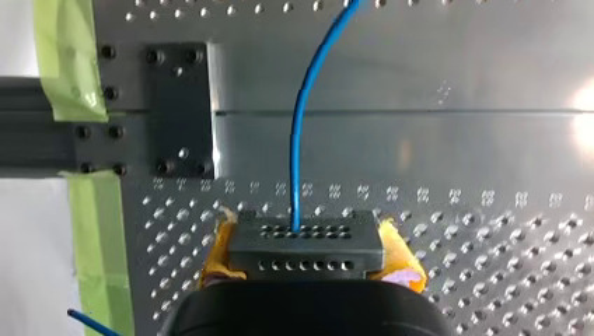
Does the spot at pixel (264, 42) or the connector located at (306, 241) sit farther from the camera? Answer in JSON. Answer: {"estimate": "spot at pixel (264, 42)"}
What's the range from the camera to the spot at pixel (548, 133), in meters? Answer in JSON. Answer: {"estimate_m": 0.258}
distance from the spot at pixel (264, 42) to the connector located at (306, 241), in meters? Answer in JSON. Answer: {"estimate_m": 0.211}
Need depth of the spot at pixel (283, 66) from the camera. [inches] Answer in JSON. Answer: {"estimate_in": 11.4}
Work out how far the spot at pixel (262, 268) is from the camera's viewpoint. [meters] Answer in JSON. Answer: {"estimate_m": 0.109}
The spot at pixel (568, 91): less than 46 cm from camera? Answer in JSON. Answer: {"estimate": true}
